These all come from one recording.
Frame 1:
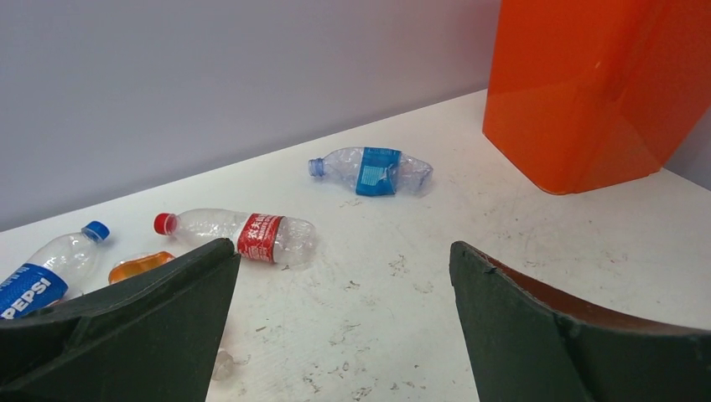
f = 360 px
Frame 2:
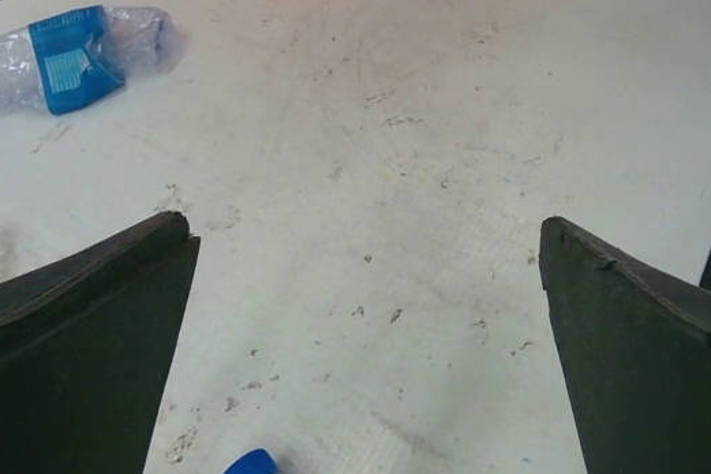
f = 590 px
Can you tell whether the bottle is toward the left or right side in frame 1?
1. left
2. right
1
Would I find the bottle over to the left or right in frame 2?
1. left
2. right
1
